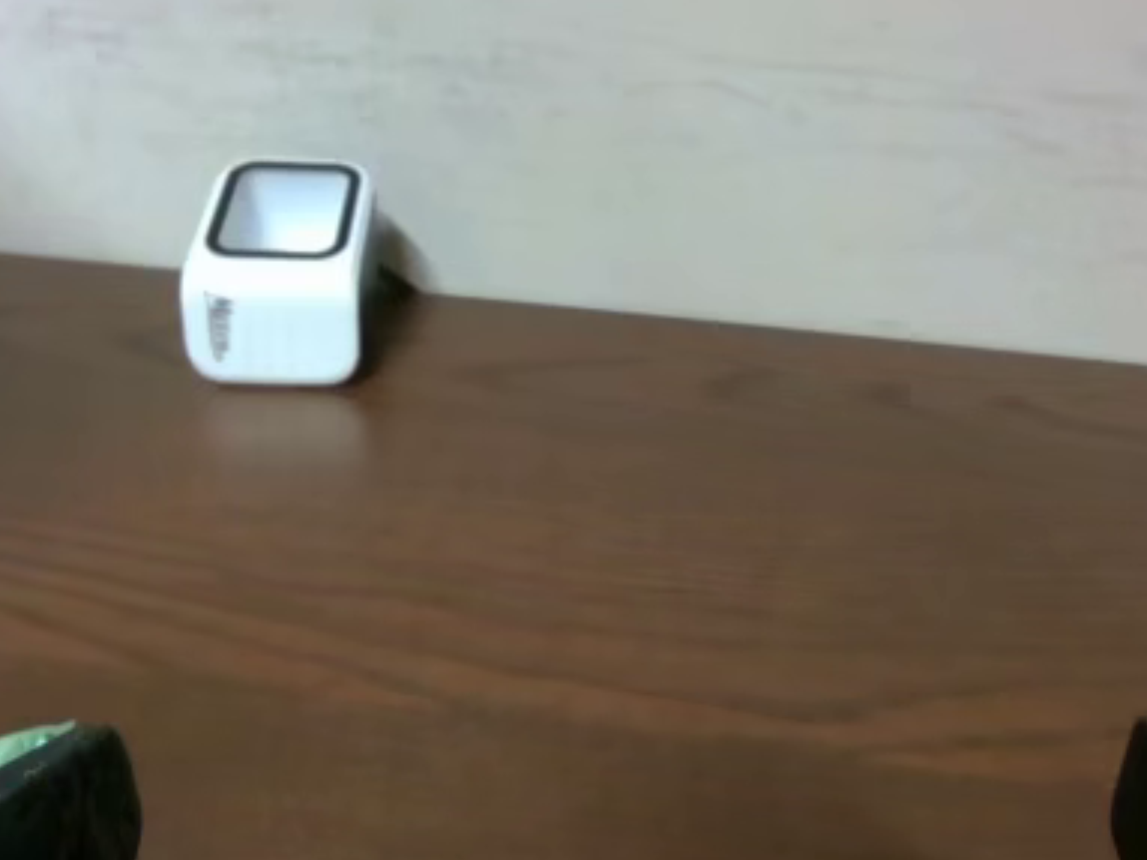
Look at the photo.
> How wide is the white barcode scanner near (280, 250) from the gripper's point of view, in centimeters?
8.8 centimeters.
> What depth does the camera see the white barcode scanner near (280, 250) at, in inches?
19.2 inches.
